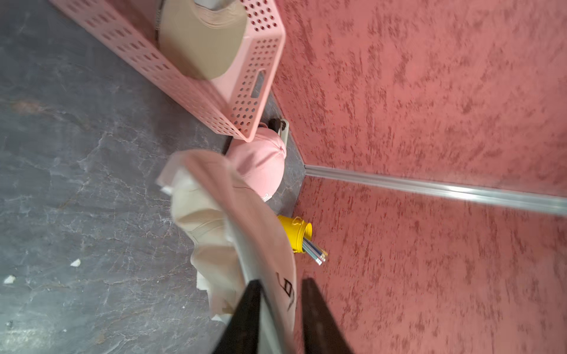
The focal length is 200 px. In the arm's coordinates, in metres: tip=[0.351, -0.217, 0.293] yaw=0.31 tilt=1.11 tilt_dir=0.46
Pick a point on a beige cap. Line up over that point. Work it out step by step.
Beige cap: pixel (199, 34)
Going straight down, the gripper lands at: (281, 288)
Error right in the picture ≈ 0.199 m (measured in the arm's xy plane; from this camera angle, the point appears left of the landing spot)
Error up in the picture ≈ 0.172 m
Picture right, in the arm's axes = (cos(yaw), sin(yaw)) = (cos(0.31), sin(0.31)) = (0.952, 0.305)
Picture up, in the arm's axes = (-sin(yaw), cos(yaw)) = (-0.305, 0.952)
Move = error right × picture right + error up × picture up = 0.199 × (0.952, 0.305) + 0.172 × (-0.305, 0.952) = (0.137, 0.224) m
Target = tip + move = (0.351, -0.217) + (0.137, 0.224) = (0.488, 0.007) m
Length of the move = √(0.137² + 0.224²) = 0.263 m
Lined up to begin with (within 0.02 m)? 0.263 ≥ 0.02, so no
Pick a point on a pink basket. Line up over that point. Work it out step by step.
Pink basket: pixel (128, 37)
Going straight down, the gripper lands at: (281, 288)
Error right in the picture ≈ 0.078 m (measured in the arm's xy plane; from this camera angle, the point appears left of the landing spot)
Error up in the picture ≈ 0.140 m
Picture right, in the arm's axes = (cos(yaw), sin(yaw)) = (cos(0.31), sin(0.31)) = (0.952, 0.305)
Picture up, in the arm's axes = (-sin(yaw), cos(yaw)) = (-0.305, 0.952)
Move = error right × picture right + error up × picture up = 0.078 × (0.952, 0.305) + 0.140 × (-0.305, 0.952) = (0.032, 0.157) m
Target = tip + move = (0.351, -0.217) + (0.032, 0.157) = (0.383, -0.060) m
Length of the move = √(0.032² + 0.157²) = 0.160 m
Lined up to begin with (within 0.02 m)? 0.160 ≥ 0.02, so no
